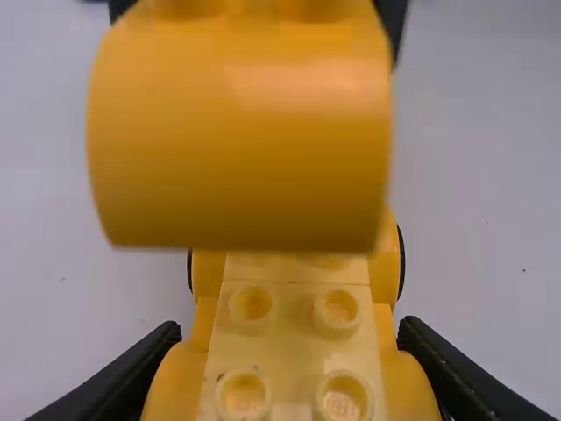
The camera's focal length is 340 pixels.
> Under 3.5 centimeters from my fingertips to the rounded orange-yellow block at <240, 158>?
no
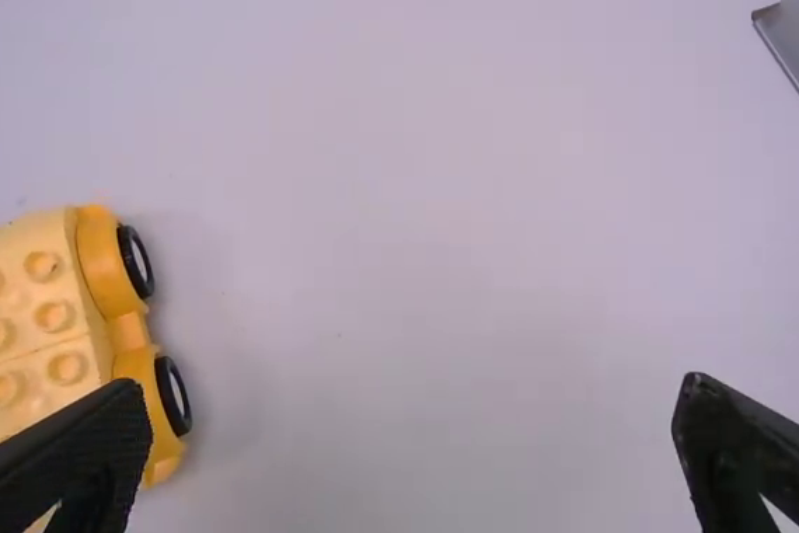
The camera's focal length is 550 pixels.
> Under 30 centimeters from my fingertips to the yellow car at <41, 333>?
yes
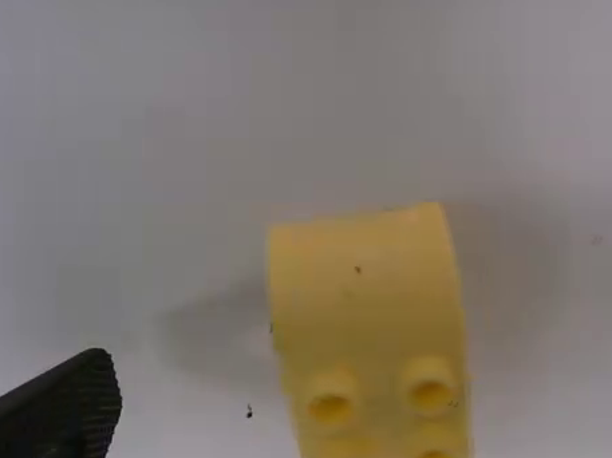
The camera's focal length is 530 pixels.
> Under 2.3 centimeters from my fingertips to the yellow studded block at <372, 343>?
yes
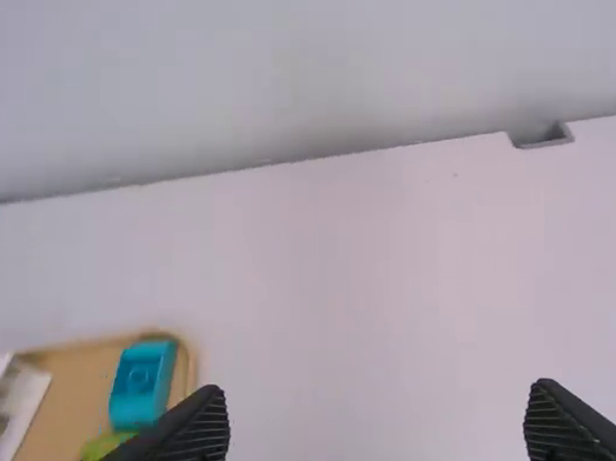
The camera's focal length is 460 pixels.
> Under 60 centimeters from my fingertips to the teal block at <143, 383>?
yes
